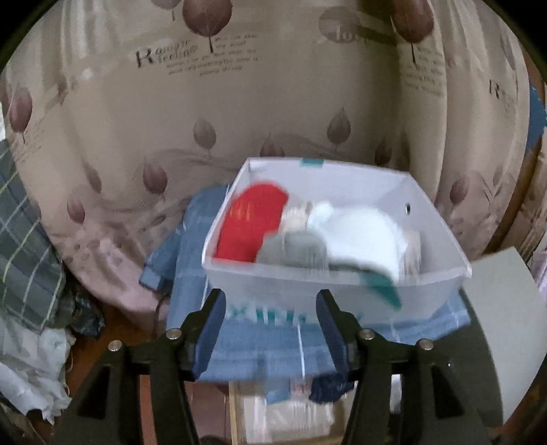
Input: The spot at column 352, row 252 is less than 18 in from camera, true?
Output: yes
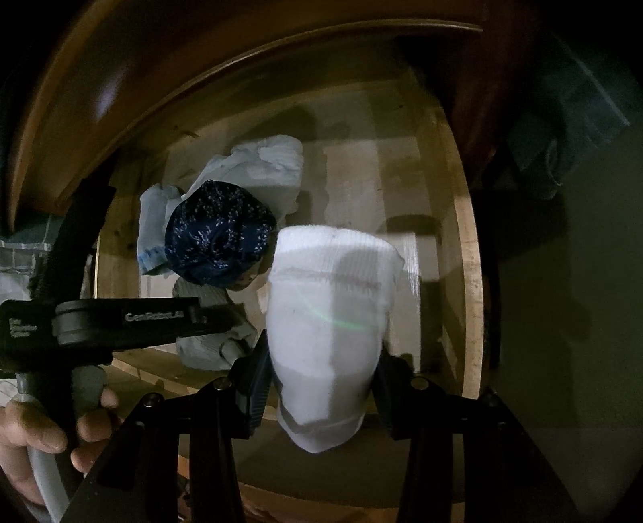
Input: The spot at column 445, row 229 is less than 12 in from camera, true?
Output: yes
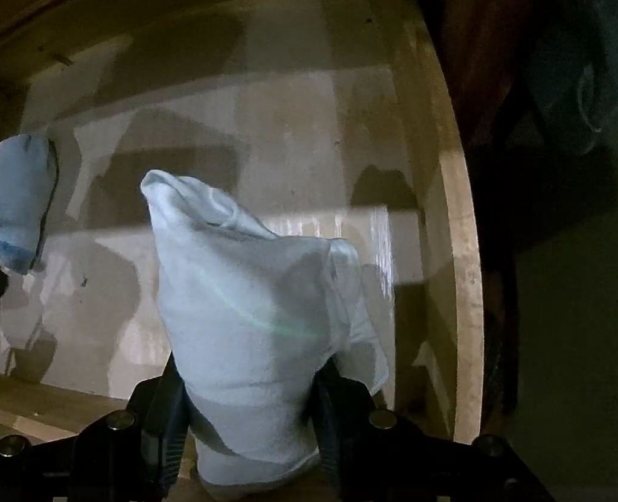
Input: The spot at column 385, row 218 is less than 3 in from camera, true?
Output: no
